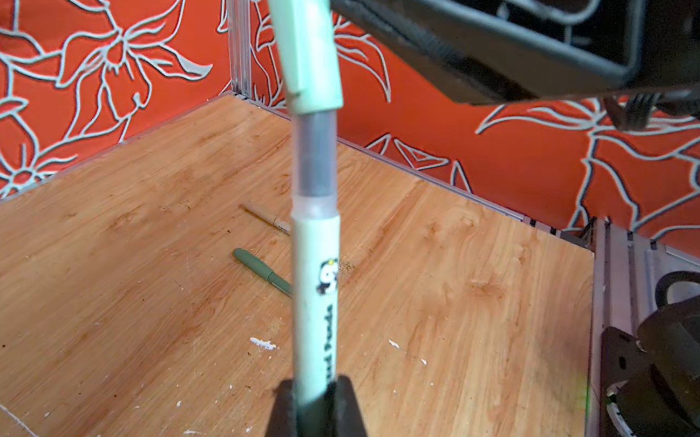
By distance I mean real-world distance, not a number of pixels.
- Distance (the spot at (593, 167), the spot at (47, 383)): 0.73 m
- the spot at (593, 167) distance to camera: 0.59 m
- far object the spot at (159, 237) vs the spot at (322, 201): the spot at (159, 237)
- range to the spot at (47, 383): 0.32 m
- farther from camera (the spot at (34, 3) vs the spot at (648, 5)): the spot at (34, 3)
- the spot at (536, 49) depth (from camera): 0.08 m
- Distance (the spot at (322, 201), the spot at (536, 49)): 0.06 m
